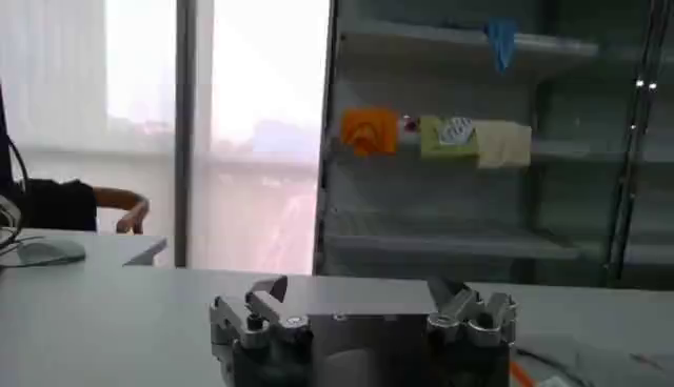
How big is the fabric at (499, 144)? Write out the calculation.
Physical span ≈ 18.7 cm
Edges: (477, 144), (530, 144)
Span in pixels = 530 - 477 = 53 px
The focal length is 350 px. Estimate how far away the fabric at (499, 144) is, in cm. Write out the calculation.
Distance from the camera = focal length * physical span / span in pixels = 350 * 18.7 / 53 = 123.5 cm
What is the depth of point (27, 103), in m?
1.689
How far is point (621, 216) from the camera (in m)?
1.104
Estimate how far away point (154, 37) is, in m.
1.668
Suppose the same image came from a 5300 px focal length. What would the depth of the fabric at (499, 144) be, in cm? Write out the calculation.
Distance from the camera = focal length * physical span / span in pixels = 5300 * 18.7 / 53 = 1870.0 cm
